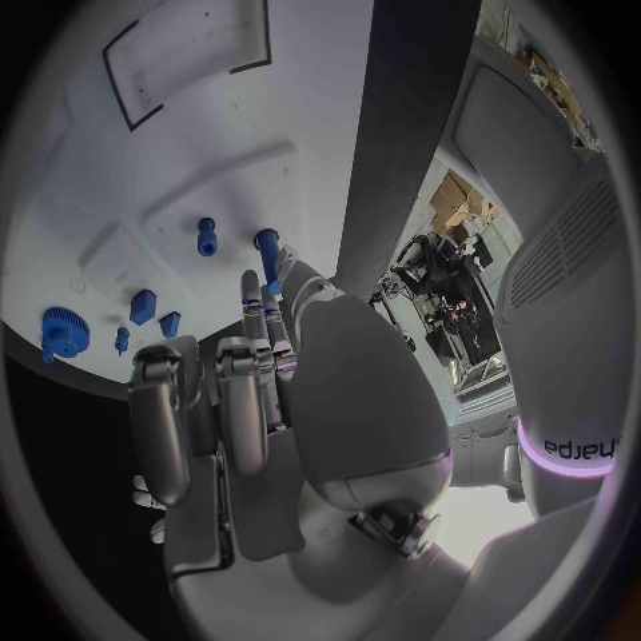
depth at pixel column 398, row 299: 281.2 centimetres
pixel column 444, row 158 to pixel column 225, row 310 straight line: 35.8 centimetres
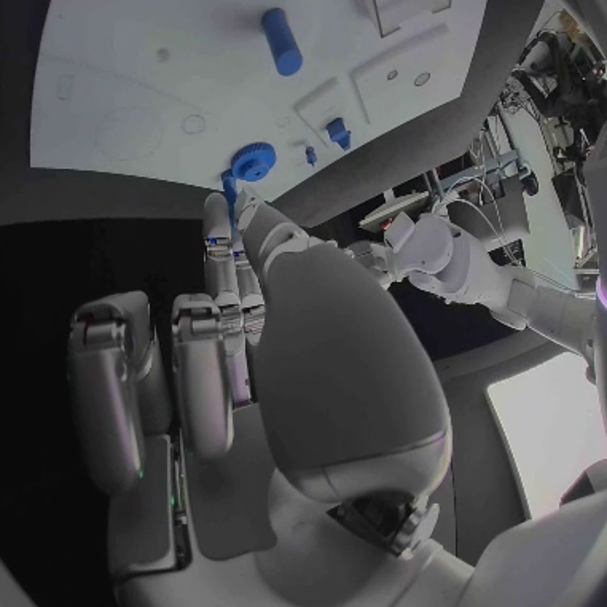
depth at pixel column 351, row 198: 61.3 centimetres
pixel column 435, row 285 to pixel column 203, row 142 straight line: 37.3 centimetres
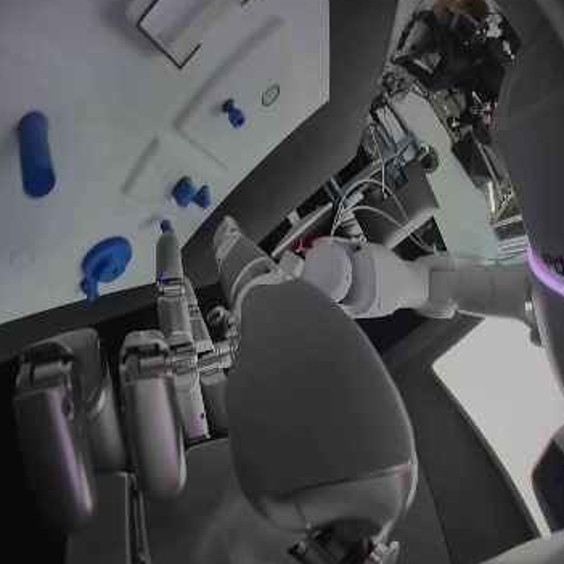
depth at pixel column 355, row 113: 37.6 centimetres
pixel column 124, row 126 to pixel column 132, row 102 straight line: 1.6 centimetres
